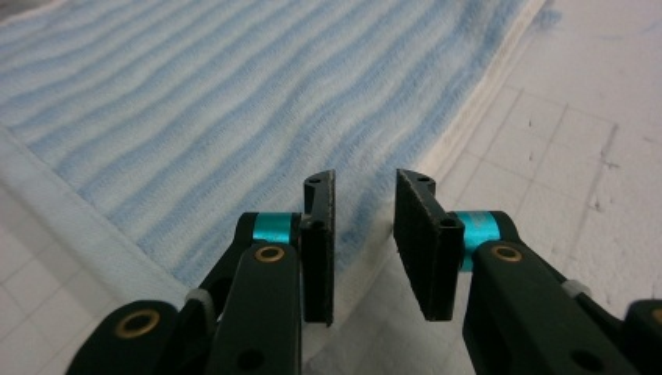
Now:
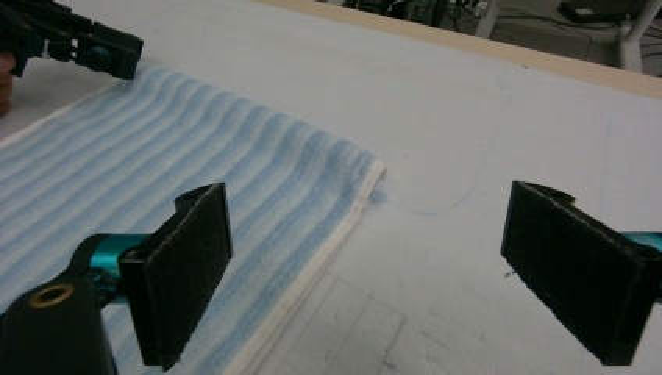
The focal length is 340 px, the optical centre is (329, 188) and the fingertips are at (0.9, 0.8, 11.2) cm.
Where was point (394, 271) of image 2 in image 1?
[588, 86]
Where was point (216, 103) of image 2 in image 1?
out of view
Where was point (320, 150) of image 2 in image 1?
out of view
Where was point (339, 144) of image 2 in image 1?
out of view
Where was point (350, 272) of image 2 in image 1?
[535, 87]
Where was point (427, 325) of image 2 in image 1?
[646, 132]
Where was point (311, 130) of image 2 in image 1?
out of view
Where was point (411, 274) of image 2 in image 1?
[610, 88]
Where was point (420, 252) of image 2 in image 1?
[615, 70]
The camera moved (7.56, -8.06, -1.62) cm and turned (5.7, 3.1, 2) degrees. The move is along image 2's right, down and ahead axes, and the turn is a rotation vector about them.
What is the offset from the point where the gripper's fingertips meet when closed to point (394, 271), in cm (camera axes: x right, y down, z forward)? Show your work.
Match in image 1: (588, 86)
Lens distortion: small
With the camera's turn undone = (588, 86) rotated by (-5.7, -3.1, -2) degrees = (551, 117)
Parallax in x = 551 - 394 = 157 px
Pixels from centre = 551 - 329 = 222 px
Depth = (focal length * move right - pixels from centre * move ahead) / parallax = (340 * 7.56 - 222 * (-1.62)) / 157 = (2570.4 - (-359.64)) / 157 = 2930.04 / 157 = 18.7 cm
Right of the camera = (x - centre x) * depth / focal length = (394 - 329) * 18.7 / 340 = 3.6 cm
Down from the camera = (y - centre y) * depth / focal length = (271 - 188) * 18.7 / 340 = 4.6 cm
From the fingertips = (right, down, depth) - fingertips = (3.6, 4.6, 18.7) - (0.9, 0.8, 11.2) = (2.7, 3.8, 7.5) cm
Between the fingers? no
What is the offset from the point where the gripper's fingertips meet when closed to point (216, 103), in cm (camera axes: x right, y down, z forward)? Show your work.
Match in image 1: out of view, so can't triangulate
Estimated depth ~ 27.5 cm
Right of the camera = (x - centre x) * depth / focal length = (216 - 329) * 27.5 / 340 = -9.1 cm
Down from the camera = (y - centre y) * depth / focal length = (103 - 188) * 27.5 / 340 = -6.9 cm
From the fingertips = (right, down, depth) - fingertips = (-9.1, -6.9, 27.5) - (0.9, 0.8, 11.2) = (-10.0, -7.7, 16.3) cm
Between the fingers? no
